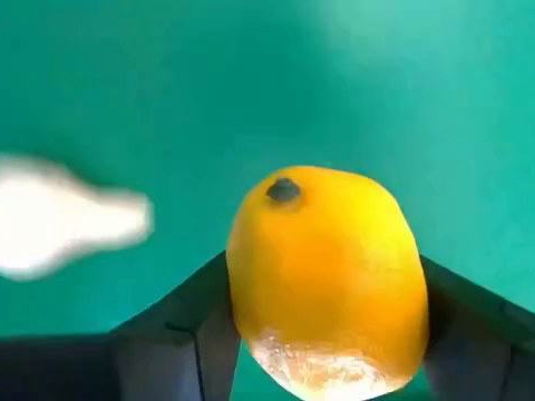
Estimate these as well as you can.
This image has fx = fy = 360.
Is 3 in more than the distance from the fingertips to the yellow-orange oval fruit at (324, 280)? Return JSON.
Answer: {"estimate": true}
